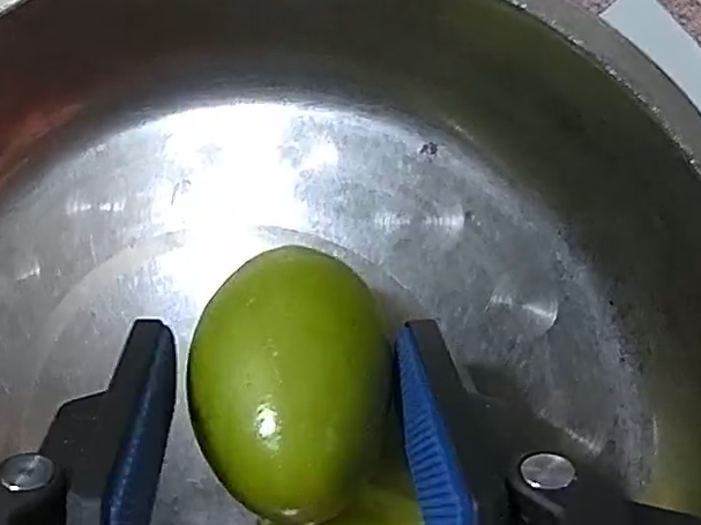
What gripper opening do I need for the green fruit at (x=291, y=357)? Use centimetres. 3.4 centimeters
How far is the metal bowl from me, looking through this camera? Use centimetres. 16.6 centimeters
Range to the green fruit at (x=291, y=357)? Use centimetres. 10.9 centimeters
